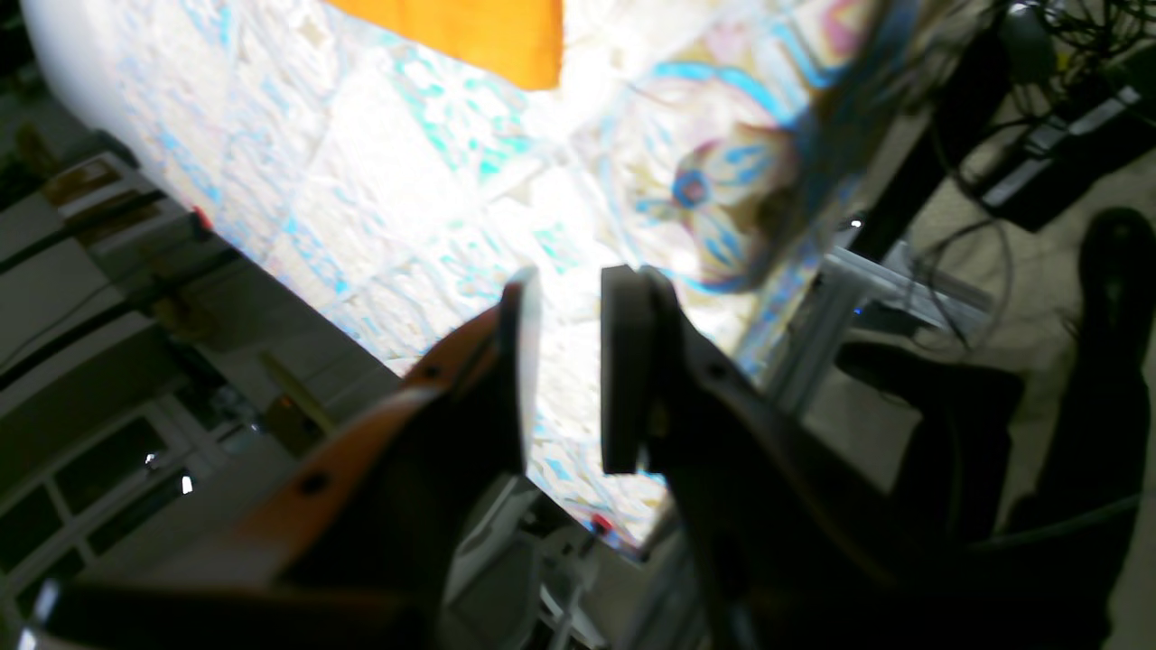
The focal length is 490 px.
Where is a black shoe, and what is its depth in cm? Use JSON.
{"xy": [1117, 251], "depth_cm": 64.1}
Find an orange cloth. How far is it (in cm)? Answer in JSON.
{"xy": [499, 34], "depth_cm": 19.4}
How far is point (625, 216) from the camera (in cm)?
21.2
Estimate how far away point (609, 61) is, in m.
0.17
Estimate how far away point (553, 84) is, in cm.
19.4
